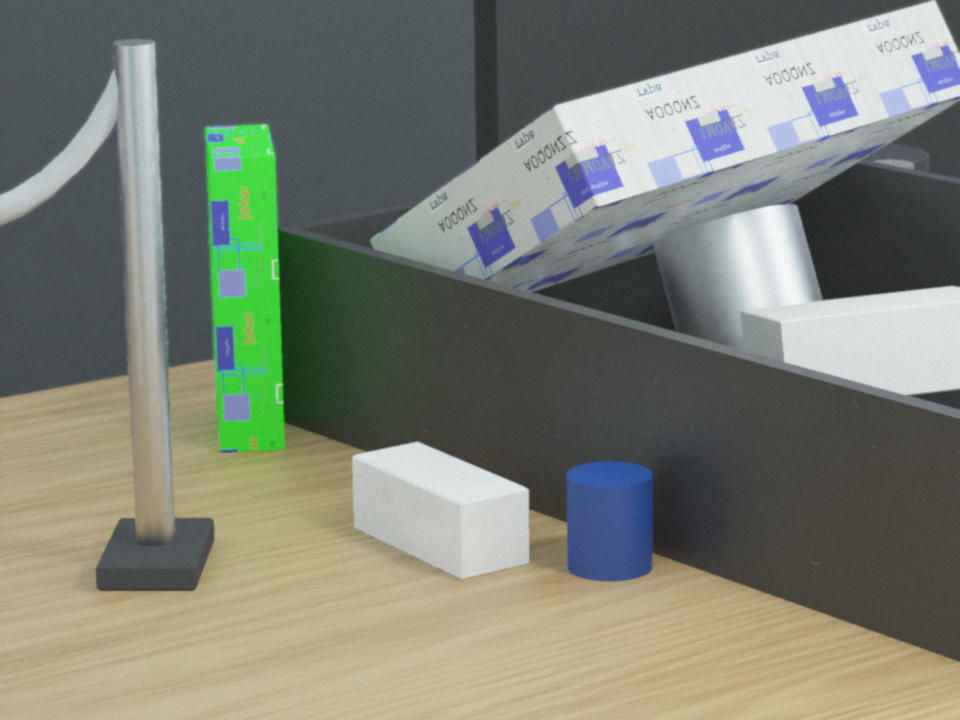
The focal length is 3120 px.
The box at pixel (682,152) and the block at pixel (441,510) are 0.8 feet apart.
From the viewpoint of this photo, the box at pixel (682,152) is 5.6 feet away.
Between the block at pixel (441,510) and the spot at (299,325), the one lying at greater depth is the spot at (299,325).
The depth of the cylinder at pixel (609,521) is 5.2 feet.
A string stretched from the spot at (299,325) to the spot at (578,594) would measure 1.1 feet.
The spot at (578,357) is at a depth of 5.5 feet.
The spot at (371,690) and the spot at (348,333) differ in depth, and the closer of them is the spot at (371,690).
